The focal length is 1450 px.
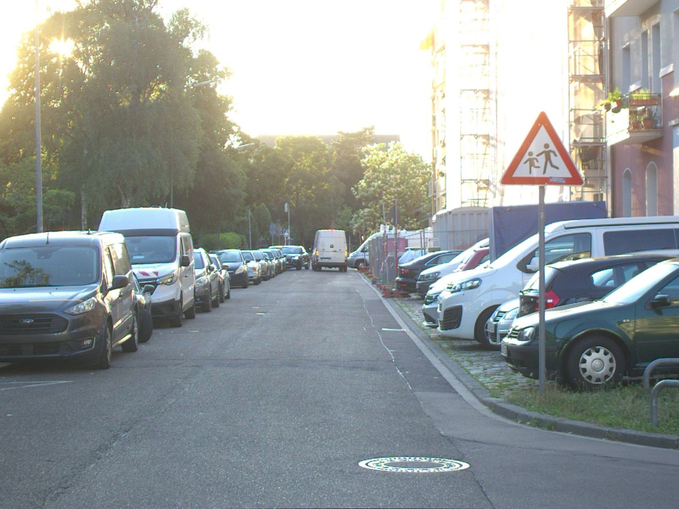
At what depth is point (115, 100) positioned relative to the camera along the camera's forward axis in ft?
195

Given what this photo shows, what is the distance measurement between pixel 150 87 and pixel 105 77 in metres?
2.27

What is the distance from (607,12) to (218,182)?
36.8 m

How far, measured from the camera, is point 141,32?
192 feet

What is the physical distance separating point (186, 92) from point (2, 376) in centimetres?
4548

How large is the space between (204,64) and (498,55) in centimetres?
1396

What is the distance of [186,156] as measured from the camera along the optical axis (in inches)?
2479

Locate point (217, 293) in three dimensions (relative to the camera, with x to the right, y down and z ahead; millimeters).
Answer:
(-2930, 926, 34930)

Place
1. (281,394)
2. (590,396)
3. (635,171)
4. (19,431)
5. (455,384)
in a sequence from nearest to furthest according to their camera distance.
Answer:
(19,431) < (590,396) < (281,394) < (455,384) < (635,171)

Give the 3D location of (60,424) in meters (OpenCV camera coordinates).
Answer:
(-2.46, 1.50, 12.87)

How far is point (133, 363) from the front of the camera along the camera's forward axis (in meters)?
19.6

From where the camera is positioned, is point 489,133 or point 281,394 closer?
point 281,394

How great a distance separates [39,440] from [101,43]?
5056 cm

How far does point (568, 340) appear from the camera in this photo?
15005mm

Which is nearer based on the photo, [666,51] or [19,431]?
[19,431]

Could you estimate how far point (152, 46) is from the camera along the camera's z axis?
6040 centimetres

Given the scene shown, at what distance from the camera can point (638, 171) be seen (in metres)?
42.0

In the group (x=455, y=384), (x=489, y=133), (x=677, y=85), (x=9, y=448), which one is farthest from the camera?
(x=489, y=133)

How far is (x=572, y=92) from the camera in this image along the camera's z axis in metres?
44.8

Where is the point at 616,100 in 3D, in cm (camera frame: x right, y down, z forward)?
(819, -451, 4293)

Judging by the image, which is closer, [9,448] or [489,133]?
[9,448]

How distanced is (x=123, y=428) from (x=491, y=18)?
54.5 meters

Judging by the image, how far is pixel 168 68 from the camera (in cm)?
6165
